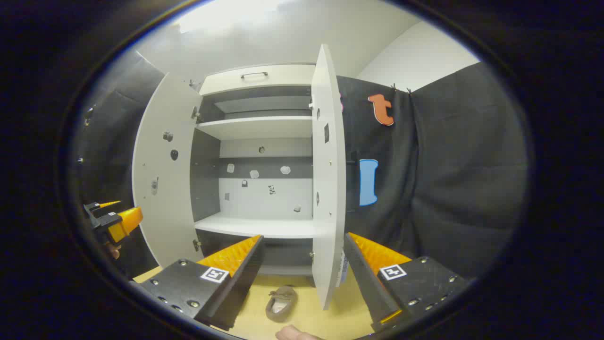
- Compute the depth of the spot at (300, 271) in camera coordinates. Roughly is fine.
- 472 millimeters.
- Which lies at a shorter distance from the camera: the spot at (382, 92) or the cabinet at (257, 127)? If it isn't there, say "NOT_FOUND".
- The cabinet at (257, 127).
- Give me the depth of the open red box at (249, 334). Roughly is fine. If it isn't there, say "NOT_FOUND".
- NOT_FOUND
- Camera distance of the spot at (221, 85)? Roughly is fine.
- 475 millimeters.
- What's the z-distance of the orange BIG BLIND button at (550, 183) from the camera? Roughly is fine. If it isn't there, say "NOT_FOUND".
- NOT_FOUND
